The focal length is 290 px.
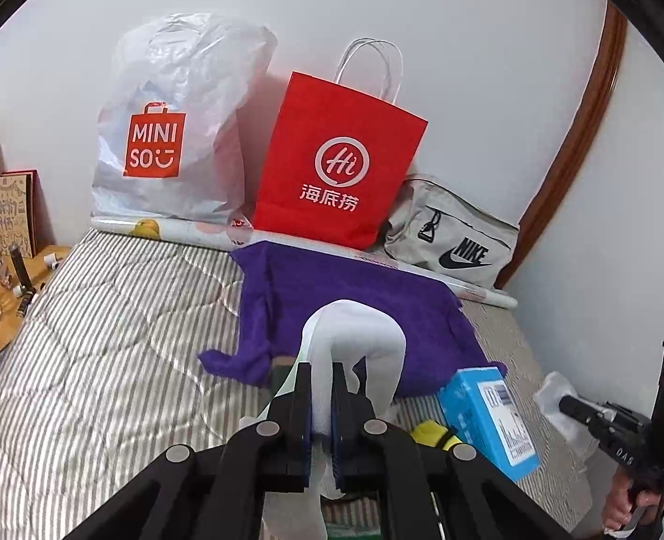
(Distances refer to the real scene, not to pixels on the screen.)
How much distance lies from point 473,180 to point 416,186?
223 mm

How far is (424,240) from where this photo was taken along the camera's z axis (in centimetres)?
52.2

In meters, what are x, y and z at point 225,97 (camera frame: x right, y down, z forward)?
(-0.132, -0.227, 0.308)

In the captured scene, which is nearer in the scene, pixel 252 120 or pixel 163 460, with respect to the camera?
pixel 163 460

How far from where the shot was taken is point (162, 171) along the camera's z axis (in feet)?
1.043

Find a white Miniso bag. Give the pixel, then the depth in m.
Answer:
(168,126), 0.291 m

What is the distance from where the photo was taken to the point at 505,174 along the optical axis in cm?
61.3

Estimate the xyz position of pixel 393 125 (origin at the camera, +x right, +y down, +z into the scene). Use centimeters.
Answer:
(9.7, -22.6, 40.3)

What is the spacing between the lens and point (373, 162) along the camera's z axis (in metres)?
0.437

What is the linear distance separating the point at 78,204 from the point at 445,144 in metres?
0.816

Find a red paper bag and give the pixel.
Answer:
[337, 159]

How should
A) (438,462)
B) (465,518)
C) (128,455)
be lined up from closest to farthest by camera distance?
(465,518)
(438,462)
(128,455)

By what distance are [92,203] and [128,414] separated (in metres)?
0.347

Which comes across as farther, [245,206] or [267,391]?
[245,206]

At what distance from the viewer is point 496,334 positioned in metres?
0.520

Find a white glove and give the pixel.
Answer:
(351, 343)

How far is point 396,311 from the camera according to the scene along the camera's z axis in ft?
1.438

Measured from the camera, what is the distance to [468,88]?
468mm

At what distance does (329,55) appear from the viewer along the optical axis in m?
0.405

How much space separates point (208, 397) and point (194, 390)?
1.5 centimetres
